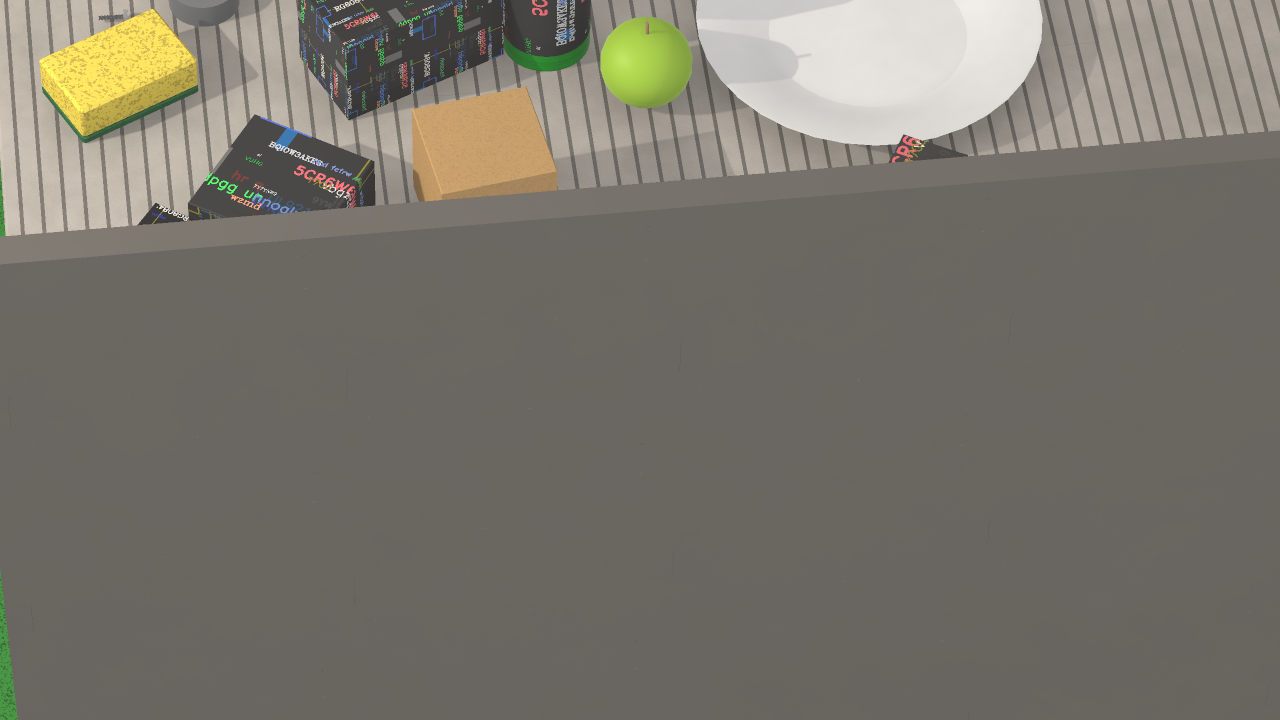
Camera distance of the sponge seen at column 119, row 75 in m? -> Approximately 3.8 metres.
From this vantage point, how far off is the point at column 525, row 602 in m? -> Approximately 3.3 metres.
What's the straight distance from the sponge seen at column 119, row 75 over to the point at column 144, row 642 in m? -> Approximately 0.6 metres.
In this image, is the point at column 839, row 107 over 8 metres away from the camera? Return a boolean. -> False
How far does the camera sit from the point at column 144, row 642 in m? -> Approximately 3.3 metres.
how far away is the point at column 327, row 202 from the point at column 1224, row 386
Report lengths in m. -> Approximately 0.7 metres.
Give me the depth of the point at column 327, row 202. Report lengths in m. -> Approximately 3.7 metres.
